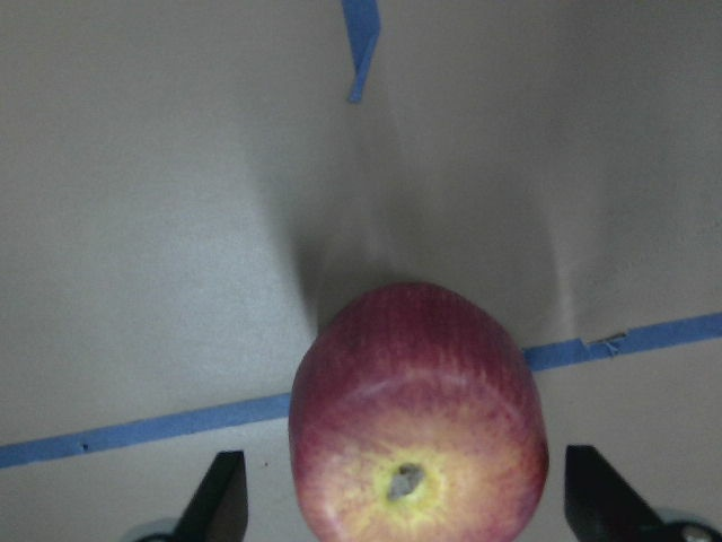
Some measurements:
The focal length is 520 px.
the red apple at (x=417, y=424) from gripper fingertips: 4.3 cm
